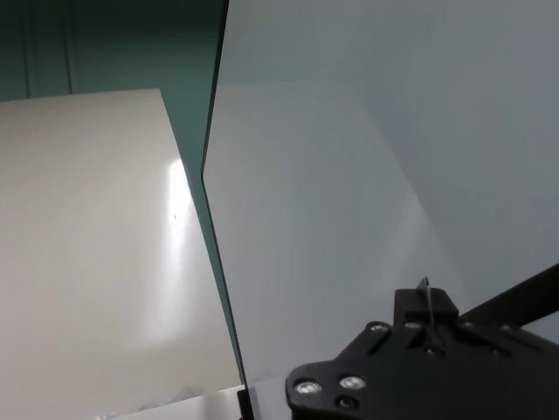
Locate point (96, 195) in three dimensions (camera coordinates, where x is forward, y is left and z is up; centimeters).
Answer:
(164.8, 59.1, 6.7)

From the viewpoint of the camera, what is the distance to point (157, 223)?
5.276ft

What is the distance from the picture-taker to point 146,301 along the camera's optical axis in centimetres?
143.2

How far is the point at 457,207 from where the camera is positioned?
25.9 cm

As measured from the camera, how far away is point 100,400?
4.096ft

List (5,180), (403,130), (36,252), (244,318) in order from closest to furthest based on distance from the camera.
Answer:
(403,130) < (244,318) < (36,252) < (5,180)

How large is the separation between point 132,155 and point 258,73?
1.319m

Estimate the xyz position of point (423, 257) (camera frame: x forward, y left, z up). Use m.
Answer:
(0.295, -0.076, -0.023)

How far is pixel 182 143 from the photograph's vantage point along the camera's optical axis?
199.3cm

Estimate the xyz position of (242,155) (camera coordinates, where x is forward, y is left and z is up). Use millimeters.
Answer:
(679, 58, 79)

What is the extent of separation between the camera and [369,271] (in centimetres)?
36.0

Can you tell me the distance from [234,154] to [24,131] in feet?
4.413

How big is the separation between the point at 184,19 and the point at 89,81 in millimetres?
515

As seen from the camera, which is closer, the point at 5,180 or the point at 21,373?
the point at 21,373

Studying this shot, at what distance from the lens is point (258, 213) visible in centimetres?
63.1

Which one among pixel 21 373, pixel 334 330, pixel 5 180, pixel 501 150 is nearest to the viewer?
pixel 501 150

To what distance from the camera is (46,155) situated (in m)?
1.725

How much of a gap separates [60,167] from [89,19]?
76.3cm

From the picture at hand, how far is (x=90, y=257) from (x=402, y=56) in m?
1.374

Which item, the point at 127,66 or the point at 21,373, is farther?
the point at 127,66

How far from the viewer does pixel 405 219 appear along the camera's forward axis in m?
0.306

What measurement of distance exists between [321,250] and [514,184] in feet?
0.770

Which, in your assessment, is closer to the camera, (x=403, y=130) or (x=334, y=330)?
(x=403, y=130)
